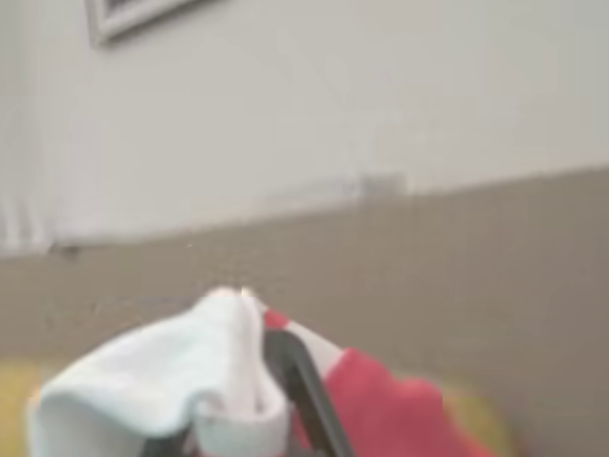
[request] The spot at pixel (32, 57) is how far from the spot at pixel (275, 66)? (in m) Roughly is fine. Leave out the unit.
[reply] 0.79
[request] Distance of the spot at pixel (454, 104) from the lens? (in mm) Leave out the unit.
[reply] 1234
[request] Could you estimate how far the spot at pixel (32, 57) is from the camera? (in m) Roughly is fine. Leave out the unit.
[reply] 1.90
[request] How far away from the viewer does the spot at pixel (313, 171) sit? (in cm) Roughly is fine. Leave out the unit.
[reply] 139
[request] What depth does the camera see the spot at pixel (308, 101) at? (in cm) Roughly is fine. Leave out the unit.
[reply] 140
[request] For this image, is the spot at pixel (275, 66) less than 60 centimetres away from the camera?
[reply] no
